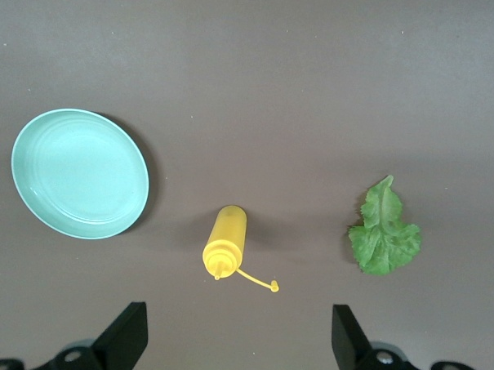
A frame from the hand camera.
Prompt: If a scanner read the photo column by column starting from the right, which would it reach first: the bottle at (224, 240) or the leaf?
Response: the leaf

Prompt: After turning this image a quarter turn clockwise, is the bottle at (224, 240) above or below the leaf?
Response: above

